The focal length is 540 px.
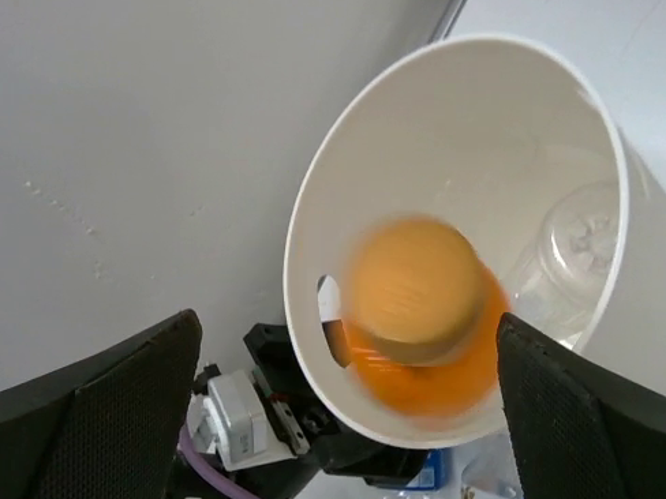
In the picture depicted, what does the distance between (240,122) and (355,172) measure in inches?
12.20

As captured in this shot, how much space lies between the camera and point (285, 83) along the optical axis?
60.3cm

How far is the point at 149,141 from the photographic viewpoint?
1.809ft

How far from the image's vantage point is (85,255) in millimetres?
570

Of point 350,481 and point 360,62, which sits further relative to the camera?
point 360,62

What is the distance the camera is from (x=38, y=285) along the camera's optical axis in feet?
1.827

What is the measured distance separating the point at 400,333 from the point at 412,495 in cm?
35.6

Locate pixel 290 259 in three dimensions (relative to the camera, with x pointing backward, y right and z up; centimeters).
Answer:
(-30.9, -2.4, -0.6)

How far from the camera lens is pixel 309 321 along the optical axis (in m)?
0.300

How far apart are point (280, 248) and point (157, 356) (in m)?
0.587

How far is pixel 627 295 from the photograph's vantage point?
0.588ft

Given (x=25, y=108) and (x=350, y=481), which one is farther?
(x=350, y=481)

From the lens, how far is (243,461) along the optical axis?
326mm

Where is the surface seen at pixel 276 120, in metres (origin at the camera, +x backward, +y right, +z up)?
(-0.617, -0.064, 0.146)

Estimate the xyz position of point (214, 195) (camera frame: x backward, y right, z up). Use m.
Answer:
(-0.620, -0.133, 0.061)

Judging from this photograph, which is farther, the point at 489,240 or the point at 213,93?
the point at 213,93

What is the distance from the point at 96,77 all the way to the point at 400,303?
0.413 metres

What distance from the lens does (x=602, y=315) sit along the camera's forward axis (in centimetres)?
17.0

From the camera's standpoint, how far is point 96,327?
616 mm

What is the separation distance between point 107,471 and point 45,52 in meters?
0.468

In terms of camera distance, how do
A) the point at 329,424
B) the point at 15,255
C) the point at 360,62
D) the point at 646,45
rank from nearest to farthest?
the point at 329,424 < the point at 646,45 < the point at 15,255 < the point at 360,62

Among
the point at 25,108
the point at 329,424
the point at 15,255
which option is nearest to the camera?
the point at 329,424

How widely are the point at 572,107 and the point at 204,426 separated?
0.893 feet
